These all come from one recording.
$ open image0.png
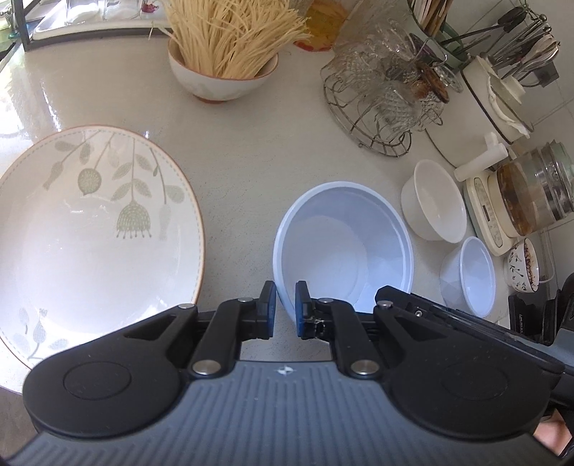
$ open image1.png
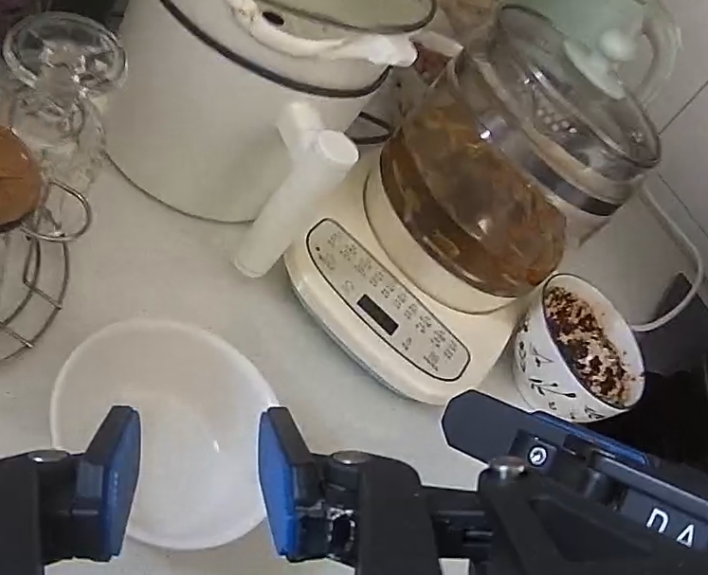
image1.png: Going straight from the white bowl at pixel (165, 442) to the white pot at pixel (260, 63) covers 21.4 centimetres.
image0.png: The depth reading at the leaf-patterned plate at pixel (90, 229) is 16.4 centimetres.
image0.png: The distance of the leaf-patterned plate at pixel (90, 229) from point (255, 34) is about 23.7 centimetres.
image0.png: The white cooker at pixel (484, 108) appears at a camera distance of 32.5 centimetres.
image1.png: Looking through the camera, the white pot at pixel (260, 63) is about 37.4 centimetres away.
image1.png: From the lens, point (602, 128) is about 40.6 centimetres away.
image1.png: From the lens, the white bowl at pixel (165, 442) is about 36.4 centimetres away.
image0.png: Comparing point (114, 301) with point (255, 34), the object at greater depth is point (255, 34).
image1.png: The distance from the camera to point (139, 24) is 39.3 centimetres.
